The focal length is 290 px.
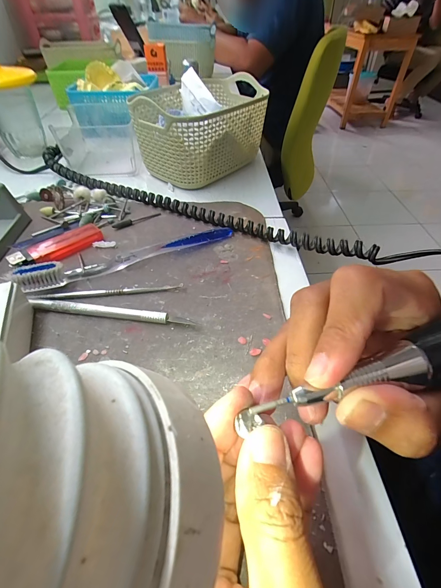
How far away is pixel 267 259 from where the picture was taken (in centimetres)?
26.8

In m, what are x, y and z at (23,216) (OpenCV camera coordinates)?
(-0.202, -0.080, 0.302)

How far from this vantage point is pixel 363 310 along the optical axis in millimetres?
109

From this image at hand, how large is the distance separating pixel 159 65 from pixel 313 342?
67.2 centimetres

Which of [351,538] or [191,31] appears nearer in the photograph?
[351,538]

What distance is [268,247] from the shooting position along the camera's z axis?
280 millimetres

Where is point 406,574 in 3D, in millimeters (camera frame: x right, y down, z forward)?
(80, 121, 127)

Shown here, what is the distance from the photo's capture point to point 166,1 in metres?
1.446

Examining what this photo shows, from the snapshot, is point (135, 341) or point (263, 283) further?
point (263, 283)

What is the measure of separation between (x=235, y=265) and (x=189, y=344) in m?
0.090

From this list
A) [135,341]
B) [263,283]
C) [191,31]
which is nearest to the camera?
[135,341]

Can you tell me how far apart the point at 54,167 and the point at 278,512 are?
428 mm

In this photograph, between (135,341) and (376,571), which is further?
(135,341)

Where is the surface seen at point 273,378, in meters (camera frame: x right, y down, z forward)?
(0.022, 0.035, 0.123)

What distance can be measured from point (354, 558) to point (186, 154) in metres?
0.347

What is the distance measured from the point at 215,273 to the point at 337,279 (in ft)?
0.480

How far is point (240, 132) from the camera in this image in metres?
0.352

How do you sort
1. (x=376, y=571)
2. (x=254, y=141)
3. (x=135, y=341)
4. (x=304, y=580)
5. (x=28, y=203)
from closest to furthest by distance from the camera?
(x=304, y=580) < (x=376, y=571) < (x=135, y=341) < (x=28, y=203) < (x=254, y=141)

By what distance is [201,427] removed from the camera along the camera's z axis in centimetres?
6.5

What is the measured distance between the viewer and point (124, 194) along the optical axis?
34.2 centimetres

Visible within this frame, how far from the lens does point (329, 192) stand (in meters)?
2.053

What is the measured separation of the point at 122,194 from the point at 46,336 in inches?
7.80

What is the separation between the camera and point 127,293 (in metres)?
0.236
